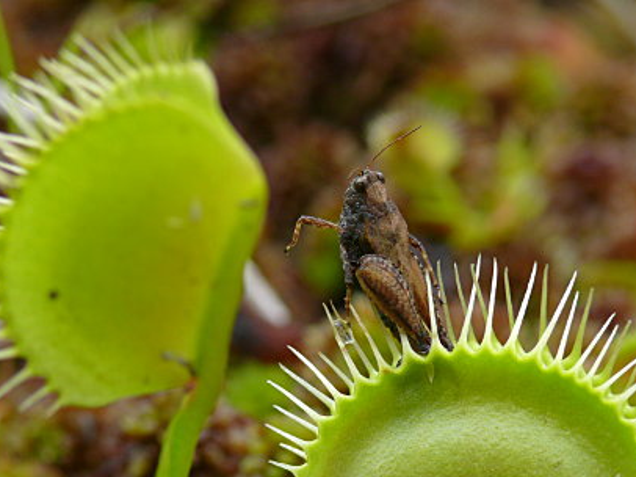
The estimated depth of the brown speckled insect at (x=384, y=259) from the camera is 3.6 in.
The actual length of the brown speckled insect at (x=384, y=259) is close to 0.4 in.
